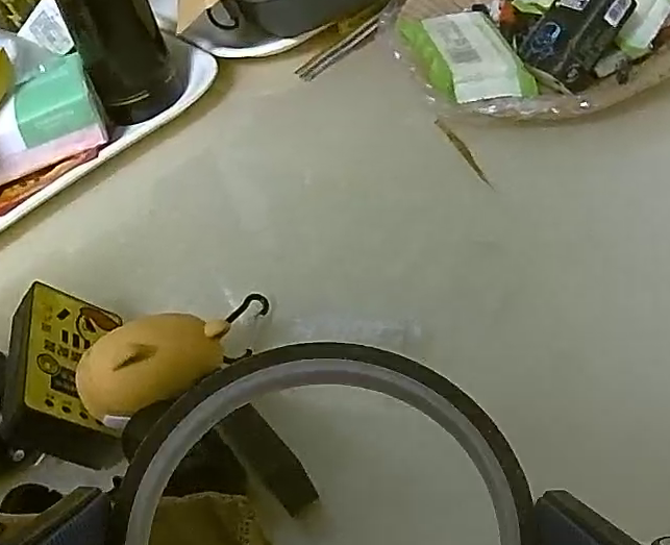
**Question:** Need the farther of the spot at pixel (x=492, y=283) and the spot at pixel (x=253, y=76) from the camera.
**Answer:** The spot at pixel (x=253, y=76).

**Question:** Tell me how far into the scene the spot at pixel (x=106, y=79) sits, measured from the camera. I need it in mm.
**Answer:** 562 millimeters.

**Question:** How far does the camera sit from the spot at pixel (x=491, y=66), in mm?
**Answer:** 460 millimeters.

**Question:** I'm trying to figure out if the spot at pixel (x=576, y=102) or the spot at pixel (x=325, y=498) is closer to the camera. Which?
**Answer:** The spot at pixel (x=325, y=498).

